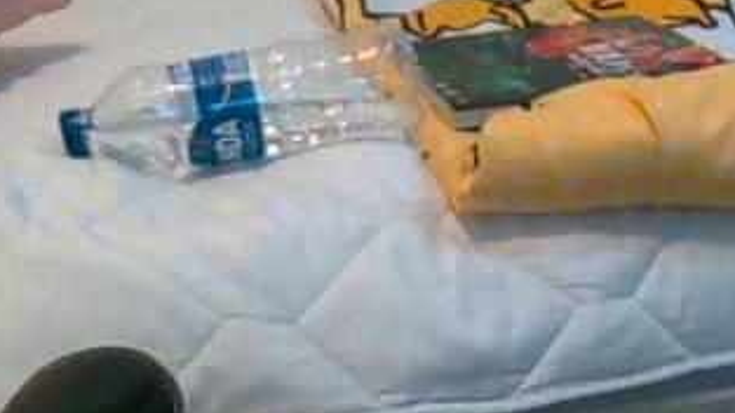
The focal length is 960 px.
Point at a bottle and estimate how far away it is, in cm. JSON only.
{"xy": [235, 113], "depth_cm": 53.0}
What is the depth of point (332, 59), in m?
0.637
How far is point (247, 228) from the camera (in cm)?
48.6
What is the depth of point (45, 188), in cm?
49.9
